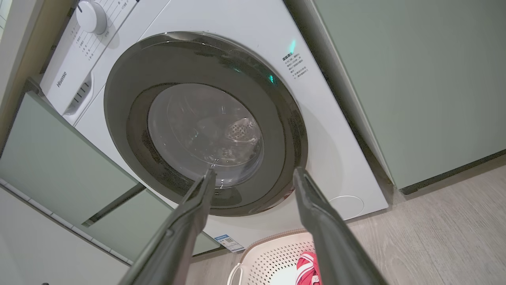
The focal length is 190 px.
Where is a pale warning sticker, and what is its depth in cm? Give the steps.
Position in the image: (294, 61)
Edge pixels: (289, 53), (301, 75)
Apparent size = √((301 - 289)² + (75 - 53)²) = 25 px
True size ≈ 4.7 cm
Distance = focal length × true size / apparent size = 190 × 4.7 / 25 = 35.7 cm
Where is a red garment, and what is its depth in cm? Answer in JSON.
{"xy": [308, 270], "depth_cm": 49.8}
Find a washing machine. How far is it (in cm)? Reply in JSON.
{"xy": [183, 80], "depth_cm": 38.5}
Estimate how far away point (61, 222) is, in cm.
85.5
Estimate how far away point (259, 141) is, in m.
0.487
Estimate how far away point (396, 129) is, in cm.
41.7
